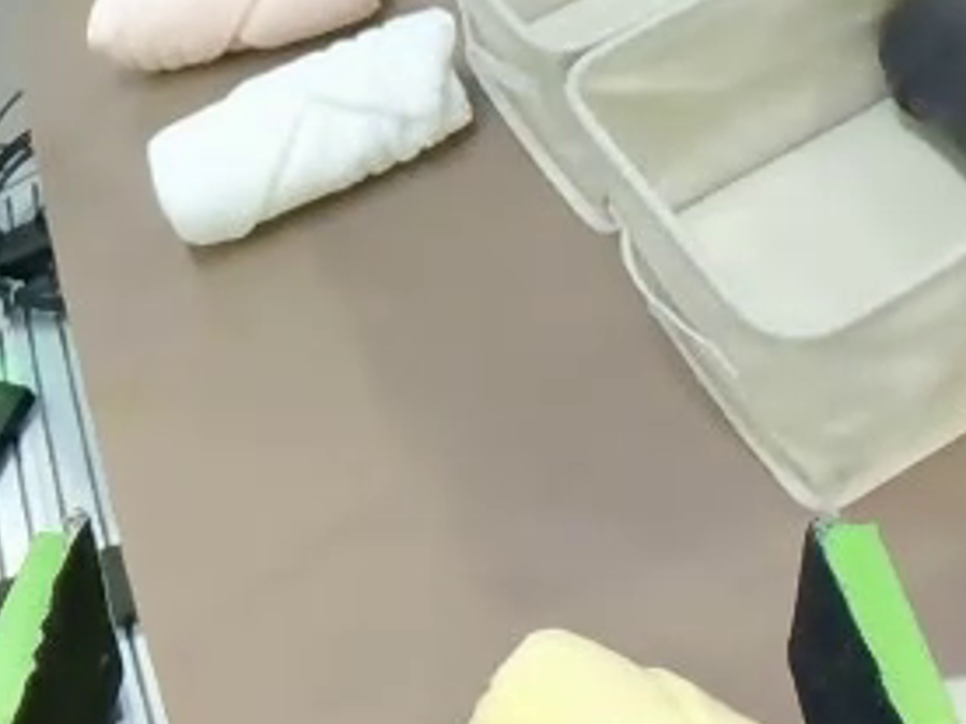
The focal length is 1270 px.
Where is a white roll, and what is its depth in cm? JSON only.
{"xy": [341, 113], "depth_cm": 79.2}
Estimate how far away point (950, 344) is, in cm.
52.6
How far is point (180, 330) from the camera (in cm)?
80.0
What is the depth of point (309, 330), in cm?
76.5
